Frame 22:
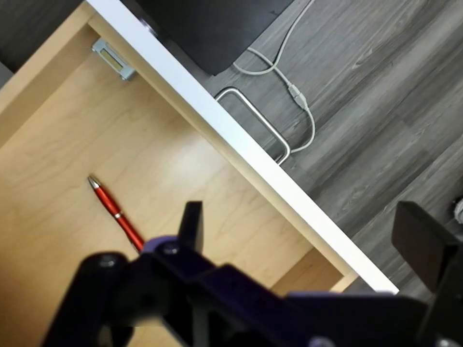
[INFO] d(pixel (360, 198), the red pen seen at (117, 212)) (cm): 99
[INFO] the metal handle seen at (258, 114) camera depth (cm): 110
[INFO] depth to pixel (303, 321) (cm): 7
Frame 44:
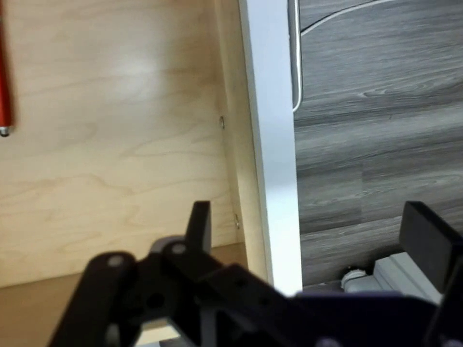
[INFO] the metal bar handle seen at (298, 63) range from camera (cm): 95
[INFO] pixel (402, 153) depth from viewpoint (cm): 110
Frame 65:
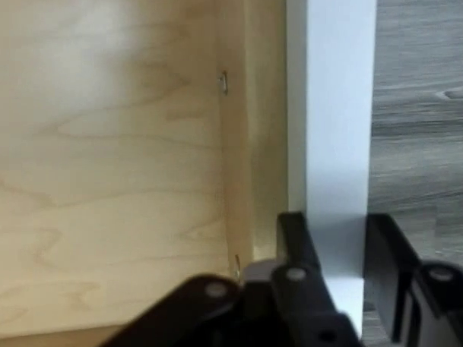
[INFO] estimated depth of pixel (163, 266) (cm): 26
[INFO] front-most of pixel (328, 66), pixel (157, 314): pixel (157, 314)
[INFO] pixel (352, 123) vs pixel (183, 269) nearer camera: pixel (352, 123)
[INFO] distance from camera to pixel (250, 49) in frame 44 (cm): 17
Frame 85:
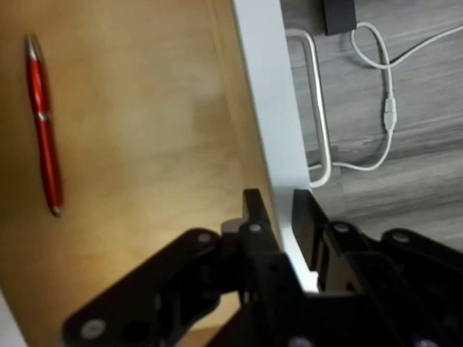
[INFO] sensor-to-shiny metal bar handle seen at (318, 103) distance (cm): 25
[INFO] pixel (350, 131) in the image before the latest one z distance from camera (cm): 16
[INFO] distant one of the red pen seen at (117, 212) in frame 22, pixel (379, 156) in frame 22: pixel (379, 156) in frame 22
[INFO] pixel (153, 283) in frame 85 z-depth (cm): 10
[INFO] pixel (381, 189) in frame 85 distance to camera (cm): 101
